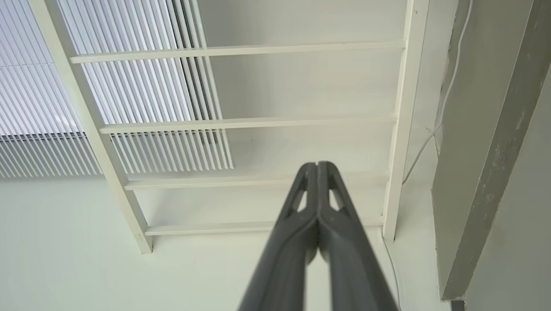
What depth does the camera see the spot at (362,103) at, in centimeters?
About 100.9 cm
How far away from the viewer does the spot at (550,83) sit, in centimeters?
About 55.8 cm
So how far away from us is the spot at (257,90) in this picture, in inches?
About 39.8 in
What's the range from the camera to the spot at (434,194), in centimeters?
About 101.5 cm
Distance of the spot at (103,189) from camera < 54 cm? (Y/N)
N
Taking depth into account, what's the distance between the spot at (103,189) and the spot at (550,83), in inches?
About 55.1 in
